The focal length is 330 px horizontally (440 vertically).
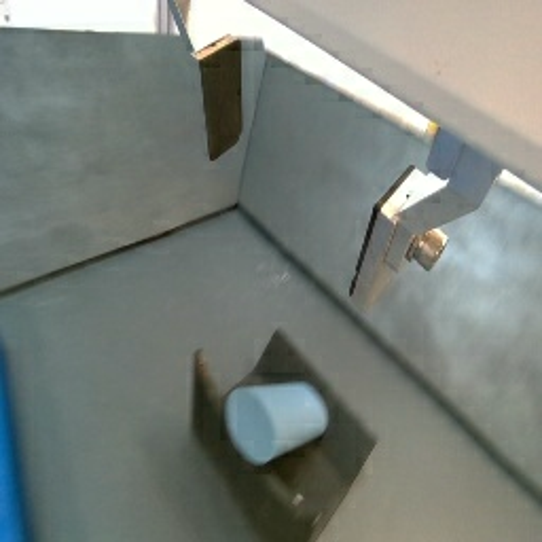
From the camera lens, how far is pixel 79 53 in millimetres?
400

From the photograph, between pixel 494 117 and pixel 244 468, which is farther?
pixel 244 468

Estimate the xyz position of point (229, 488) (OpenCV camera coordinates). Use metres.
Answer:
(-0.028, 0.128, 0.263)

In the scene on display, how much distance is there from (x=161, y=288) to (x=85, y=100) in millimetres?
197

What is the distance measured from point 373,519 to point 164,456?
178 millimetres

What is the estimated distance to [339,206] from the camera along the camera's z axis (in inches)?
18.07

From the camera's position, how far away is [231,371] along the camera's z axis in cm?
34.0

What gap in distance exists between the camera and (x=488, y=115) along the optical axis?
2.39 inches

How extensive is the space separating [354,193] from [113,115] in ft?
1.069

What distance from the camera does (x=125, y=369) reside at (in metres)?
0.317

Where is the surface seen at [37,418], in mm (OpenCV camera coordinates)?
(-189, 90, 272)

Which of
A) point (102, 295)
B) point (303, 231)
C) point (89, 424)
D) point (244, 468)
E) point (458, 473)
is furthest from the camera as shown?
point (303, 231)

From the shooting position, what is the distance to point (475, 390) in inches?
13.69

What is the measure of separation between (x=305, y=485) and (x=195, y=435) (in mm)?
98

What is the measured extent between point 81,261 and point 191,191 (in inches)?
6.41

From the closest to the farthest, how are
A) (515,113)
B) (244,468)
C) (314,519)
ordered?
(515,113) → (314,519) → (244,468)

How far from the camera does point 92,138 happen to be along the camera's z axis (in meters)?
0.401

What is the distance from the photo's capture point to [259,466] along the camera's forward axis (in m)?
0.222

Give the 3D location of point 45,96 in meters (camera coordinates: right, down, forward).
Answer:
(-0.250, -0.152, 0.374)

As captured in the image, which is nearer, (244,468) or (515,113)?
(515,113)

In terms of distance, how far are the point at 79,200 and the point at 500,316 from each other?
1.593 feet

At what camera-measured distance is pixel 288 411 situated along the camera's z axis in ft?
0.766

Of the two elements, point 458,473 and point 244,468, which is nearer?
point 244,468
